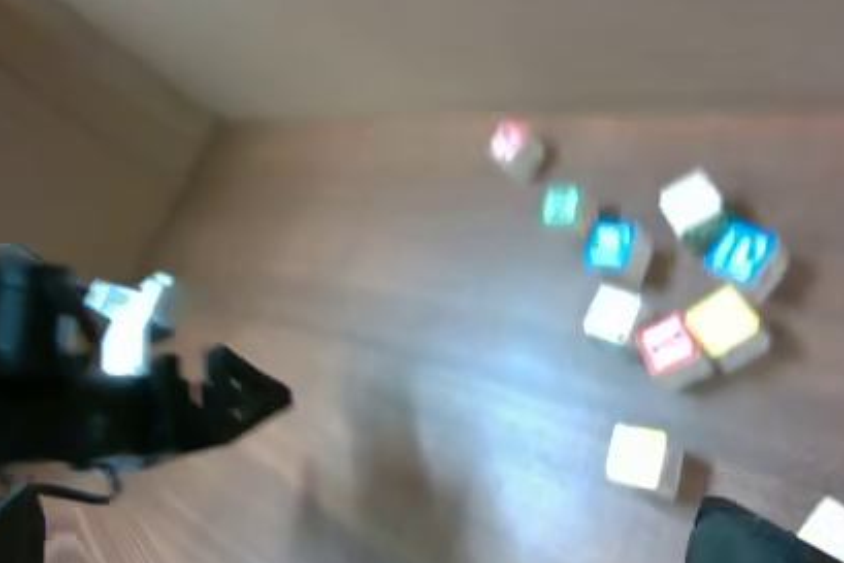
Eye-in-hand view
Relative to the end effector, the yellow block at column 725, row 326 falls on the right.
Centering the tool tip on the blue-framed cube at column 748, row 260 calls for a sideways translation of twenty-two centimetres to the right.
